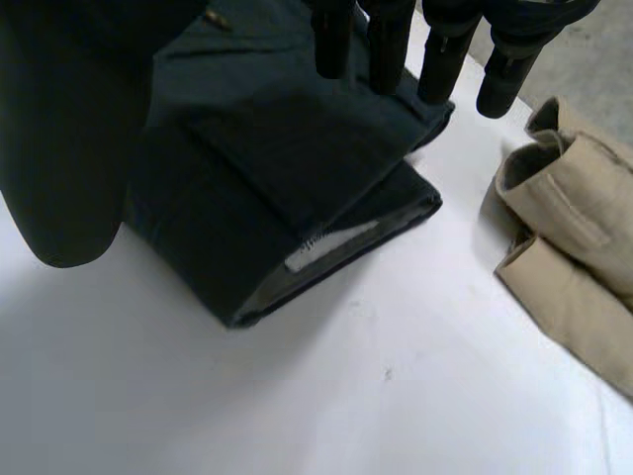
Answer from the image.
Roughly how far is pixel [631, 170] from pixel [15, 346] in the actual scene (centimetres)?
31.4
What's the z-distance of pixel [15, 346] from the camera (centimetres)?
11.1
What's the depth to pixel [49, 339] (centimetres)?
11.5
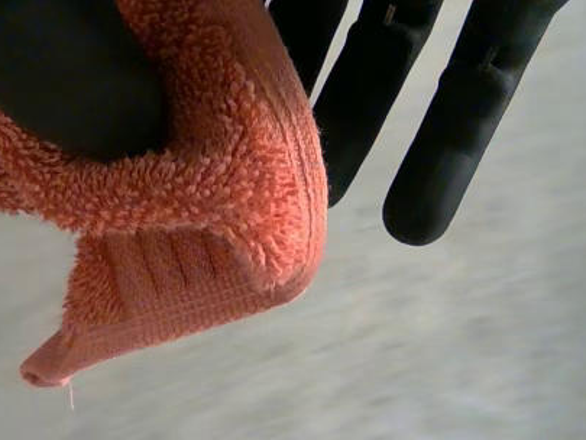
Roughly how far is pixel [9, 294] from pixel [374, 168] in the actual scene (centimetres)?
43.4
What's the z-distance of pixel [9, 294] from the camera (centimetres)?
51.0
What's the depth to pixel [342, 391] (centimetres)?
71.3
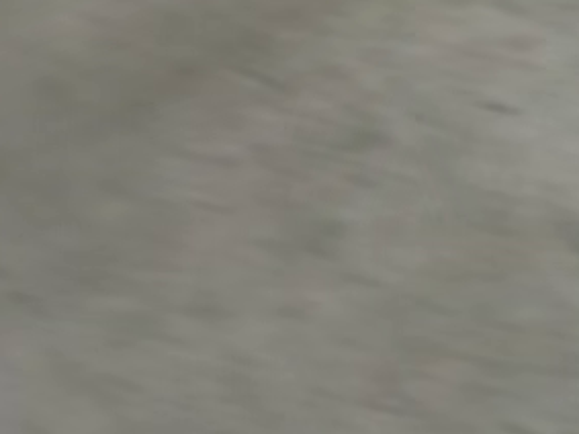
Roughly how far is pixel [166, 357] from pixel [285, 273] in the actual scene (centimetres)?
11.0
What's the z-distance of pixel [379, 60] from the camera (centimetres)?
66.9
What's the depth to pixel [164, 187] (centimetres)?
64.8
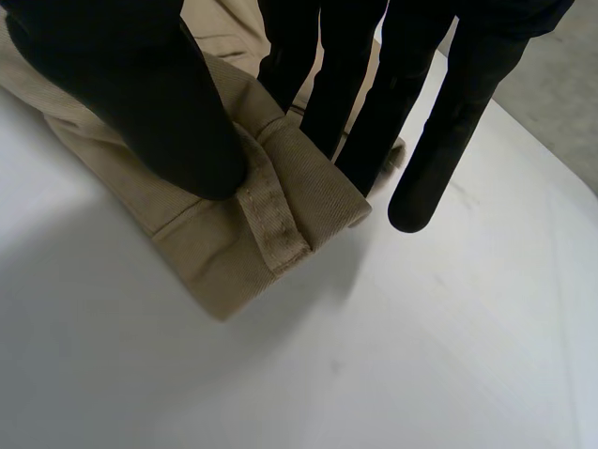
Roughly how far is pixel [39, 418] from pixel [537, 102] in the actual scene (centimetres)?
68.8
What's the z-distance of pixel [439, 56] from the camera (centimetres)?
56.3
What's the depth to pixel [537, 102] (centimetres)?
56.9
